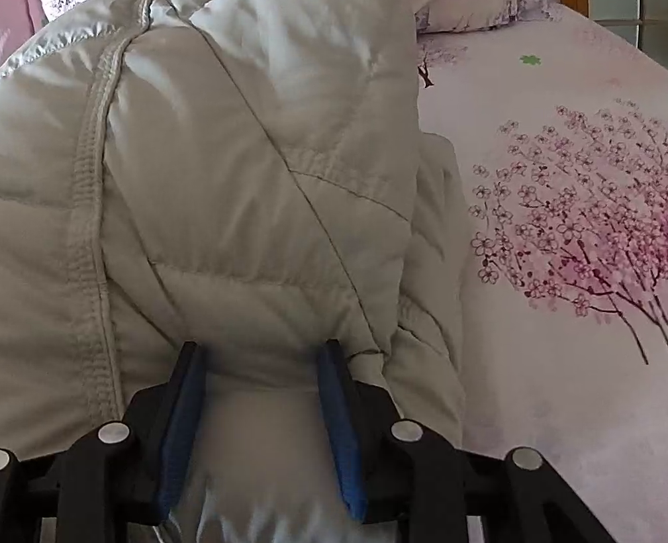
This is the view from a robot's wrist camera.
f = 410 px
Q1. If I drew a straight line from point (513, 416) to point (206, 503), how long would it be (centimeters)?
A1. Around 11.4cm

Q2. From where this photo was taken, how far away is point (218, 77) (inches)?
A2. Around 4.9in

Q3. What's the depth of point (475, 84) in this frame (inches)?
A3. Around 11.8in

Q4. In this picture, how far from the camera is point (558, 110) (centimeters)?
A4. Around 25.7cm

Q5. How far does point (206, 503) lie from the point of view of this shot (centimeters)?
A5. Around 9.1cm

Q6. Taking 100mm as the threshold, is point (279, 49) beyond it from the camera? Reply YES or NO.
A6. YES

